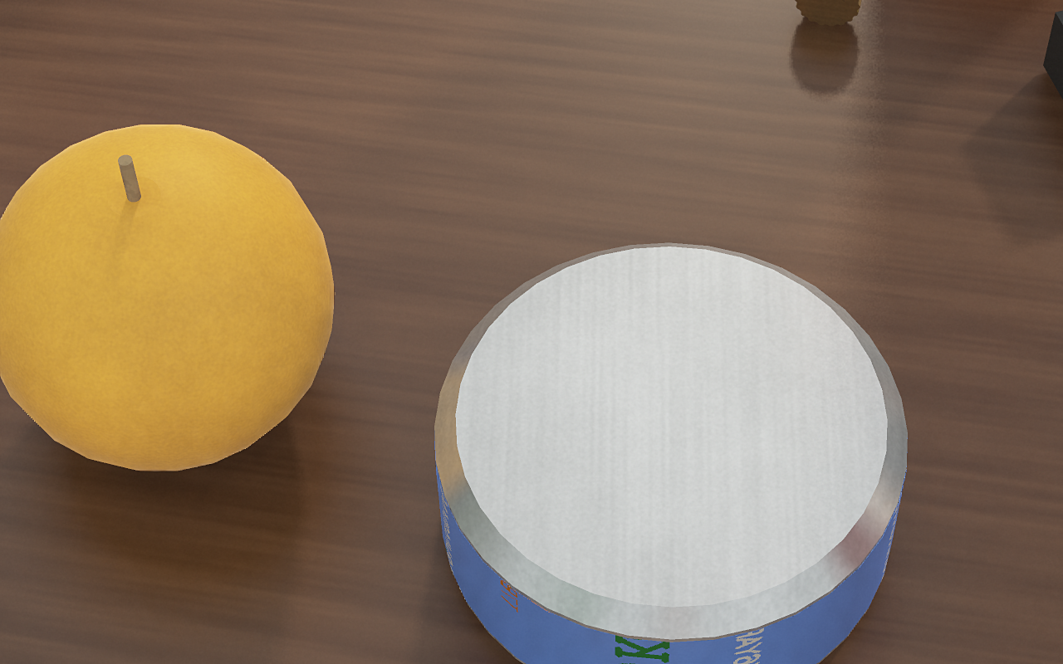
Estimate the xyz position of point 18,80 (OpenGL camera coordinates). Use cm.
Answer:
(-11.3, 5.5, -51.9)

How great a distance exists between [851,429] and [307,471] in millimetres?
108

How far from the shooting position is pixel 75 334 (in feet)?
1.363

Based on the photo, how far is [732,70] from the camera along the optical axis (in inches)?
20.32

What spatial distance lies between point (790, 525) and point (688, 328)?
45 millimetres

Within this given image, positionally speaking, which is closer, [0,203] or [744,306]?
[744,306]

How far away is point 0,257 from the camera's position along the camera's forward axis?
427 millimetres

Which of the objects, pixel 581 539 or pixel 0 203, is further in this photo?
pixel 0 203

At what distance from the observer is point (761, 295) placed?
437 mm

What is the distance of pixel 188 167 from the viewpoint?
42.7cm

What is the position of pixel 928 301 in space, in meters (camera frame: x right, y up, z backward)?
(0.080, 0.006, -0.479)

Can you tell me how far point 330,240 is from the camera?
0.491 meters

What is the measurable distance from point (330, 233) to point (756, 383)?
4.33 inches

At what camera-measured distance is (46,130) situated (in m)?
0.510

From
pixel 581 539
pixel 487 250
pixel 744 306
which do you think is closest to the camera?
pixel 581 539

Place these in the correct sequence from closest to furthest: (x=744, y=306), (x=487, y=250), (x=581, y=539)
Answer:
(x=581, y=539) < (x=744, y=306) < (x=487, y=250)

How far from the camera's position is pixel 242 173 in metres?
0.431

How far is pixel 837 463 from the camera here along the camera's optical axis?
415mm

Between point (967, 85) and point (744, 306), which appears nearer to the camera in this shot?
point (744, 306)

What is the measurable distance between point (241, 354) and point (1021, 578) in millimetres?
151

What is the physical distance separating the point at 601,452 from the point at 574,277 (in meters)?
0.039

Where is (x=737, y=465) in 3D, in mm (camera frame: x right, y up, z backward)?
(36, -23, -416)

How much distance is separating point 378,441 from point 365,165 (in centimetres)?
7.0
